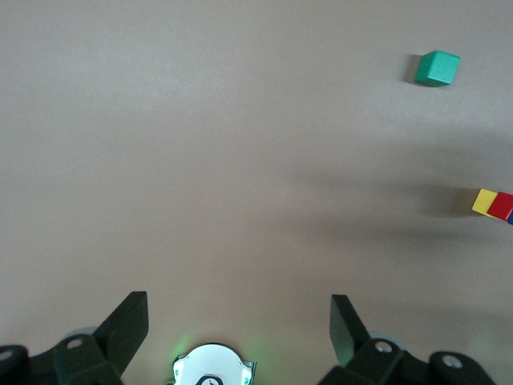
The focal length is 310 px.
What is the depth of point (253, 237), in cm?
68.1
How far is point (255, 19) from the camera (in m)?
0.578
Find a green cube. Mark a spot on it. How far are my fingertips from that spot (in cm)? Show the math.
Where the fingertips would meet: pixel (239, 313), depth ≈ 16.4 cm
Green cube: pixel (438, 66), depth ≈ 55.9 cm
Forward = object depth − fingertip depth = 55.9 − 16.4 = 39.5 cm
Right of the fingertips ≈ 33.7 cm
Down from the fingertips ≈ -29.8 cm
Straight-line distance = √(forward² + right² + down²) = √(39.5² + 33.7² + (-29.8)²) = 59.9 cm
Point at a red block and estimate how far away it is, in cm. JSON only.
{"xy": [501, 208], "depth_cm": 61.2}
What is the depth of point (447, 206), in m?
0.676
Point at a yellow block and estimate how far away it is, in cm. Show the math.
Location: (485, 198)
Edge pixels: (482, 214), (490, 191)
Span in pixels = √((490 − 482)² + (214 − 191)²) = 24 px
Actual span ≈ 5.0 cm
Depth = focal length × actual span ÷ span in pixels = 310 × 5.0 ÷ 24 = 64.6 cm
